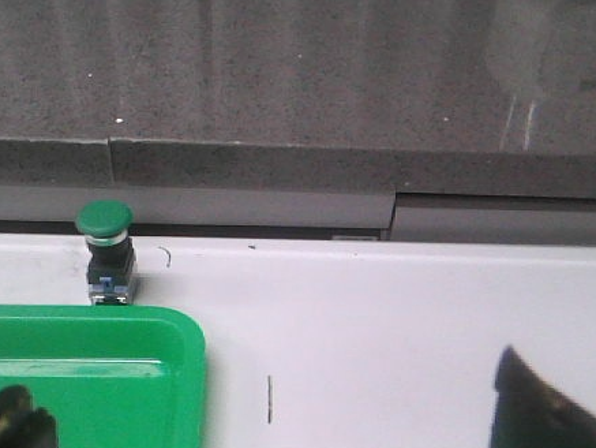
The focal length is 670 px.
Query: what's the real distance the spot at pixel (87, 301) to the spot at pixel (74, 67)
Report lengths in millimeters.
Result: About 219 mm.
Query: Okay, how far behind the spot at pixel (531, 417) does the spot at pixel (27, 321) sit? Report lengths in millimeters.
Result: About 329 mm.
Query: Taking 200 mm as the threshold, is the spot at pixel (87, 301) beyond it from the camera? Yes or no?
Result: Yes.
